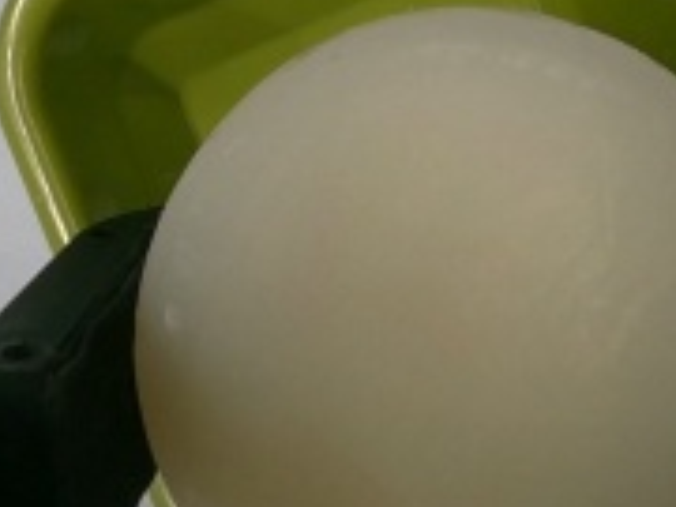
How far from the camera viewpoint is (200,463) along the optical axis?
73 mm

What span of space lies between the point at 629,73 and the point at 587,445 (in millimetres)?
32

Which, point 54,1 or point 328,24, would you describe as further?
point 328,24

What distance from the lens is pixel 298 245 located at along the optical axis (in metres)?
0.069

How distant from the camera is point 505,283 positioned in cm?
6.5

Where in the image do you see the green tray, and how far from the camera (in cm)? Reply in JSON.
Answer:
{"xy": [118, 31], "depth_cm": 11.6}

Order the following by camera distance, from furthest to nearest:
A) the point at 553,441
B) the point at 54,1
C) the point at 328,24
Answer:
the point at 328,24, the point at 54,1, the point at 553,441

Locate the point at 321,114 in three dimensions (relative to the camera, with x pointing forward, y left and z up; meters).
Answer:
(0.070, 0.001, 0.012)

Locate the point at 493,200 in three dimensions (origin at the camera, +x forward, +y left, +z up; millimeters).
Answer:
(66, -13, 4)

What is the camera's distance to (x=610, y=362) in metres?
0.065

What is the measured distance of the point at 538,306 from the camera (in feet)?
0.213

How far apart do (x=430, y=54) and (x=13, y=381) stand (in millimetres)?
43

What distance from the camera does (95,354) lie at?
0.233 ft

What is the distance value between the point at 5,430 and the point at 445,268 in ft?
0.119

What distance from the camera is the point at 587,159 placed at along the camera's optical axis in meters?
0.067

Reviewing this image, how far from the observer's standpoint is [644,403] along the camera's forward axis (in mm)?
65

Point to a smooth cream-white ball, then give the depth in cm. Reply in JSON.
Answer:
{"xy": [475, 328], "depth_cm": 6.5}

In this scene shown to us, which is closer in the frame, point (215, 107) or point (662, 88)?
point (662, 88)

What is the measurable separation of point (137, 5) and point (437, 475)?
0.262 feet
